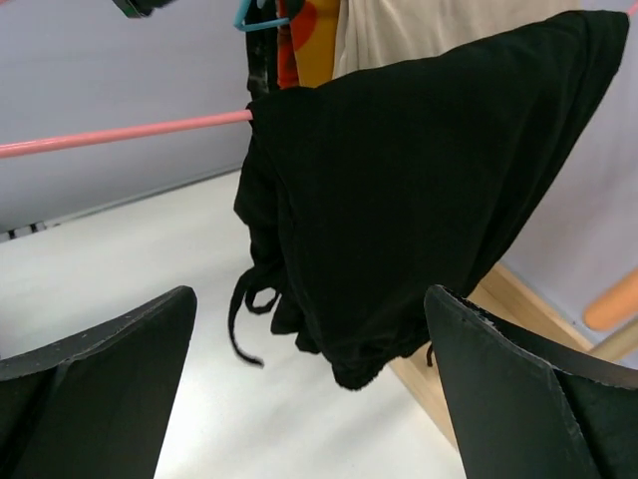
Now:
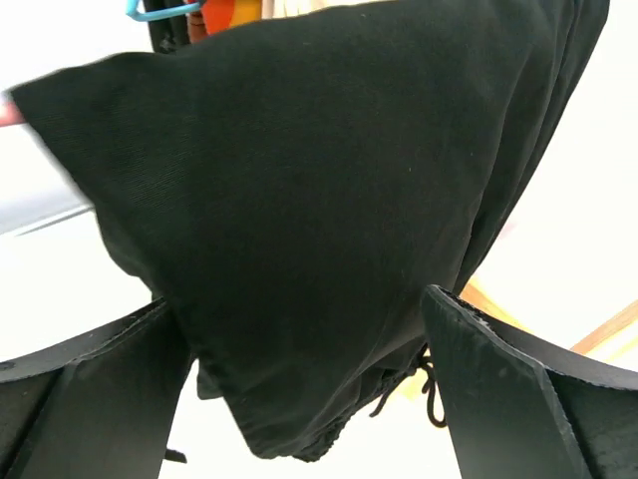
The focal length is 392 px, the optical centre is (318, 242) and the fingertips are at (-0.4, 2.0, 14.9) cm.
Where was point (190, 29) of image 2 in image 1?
[279, 38]
